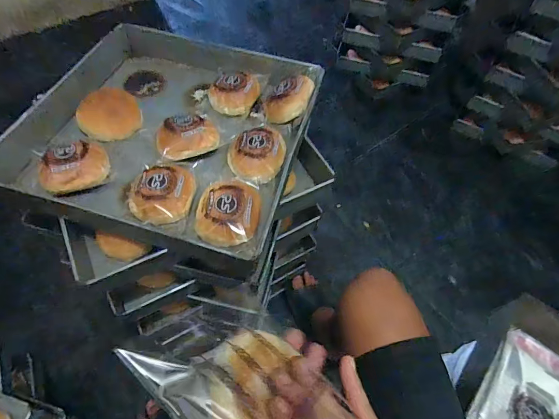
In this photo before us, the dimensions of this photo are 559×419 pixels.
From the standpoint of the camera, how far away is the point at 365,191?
1.226 m

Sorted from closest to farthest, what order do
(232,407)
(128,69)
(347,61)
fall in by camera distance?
(232,407)
(128,69)
(347,61)

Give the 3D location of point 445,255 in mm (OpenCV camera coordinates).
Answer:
(513, 142, 1078)

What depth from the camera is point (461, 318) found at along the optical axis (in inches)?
39.95

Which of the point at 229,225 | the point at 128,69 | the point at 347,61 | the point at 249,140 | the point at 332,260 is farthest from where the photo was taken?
the point at 347,61

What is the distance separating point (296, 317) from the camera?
37.17 inches

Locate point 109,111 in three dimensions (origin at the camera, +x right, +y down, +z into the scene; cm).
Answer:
(-28.1, -16.1, 56.6)

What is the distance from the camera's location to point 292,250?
80.8 centimetres

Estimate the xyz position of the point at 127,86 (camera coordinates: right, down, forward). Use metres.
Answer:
(-0.293, -0.237, 0.661)

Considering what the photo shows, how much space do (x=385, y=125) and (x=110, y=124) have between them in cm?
136.8

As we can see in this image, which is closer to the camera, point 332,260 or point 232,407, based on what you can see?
point 232,407

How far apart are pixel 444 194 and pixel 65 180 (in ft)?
3.693

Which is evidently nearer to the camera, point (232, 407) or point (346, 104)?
point (232, 407)

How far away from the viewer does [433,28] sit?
4.514ft

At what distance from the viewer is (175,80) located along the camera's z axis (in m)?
0.681

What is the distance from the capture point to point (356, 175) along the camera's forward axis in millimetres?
1305

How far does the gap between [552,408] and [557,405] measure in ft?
0.037

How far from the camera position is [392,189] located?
49.97 inches

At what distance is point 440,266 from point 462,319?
0.531 ft

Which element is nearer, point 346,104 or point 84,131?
point 84,131

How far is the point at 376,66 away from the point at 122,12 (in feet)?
4.583

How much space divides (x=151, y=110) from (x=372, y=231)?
0.819 m

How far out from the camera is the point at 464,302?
1.021 meters
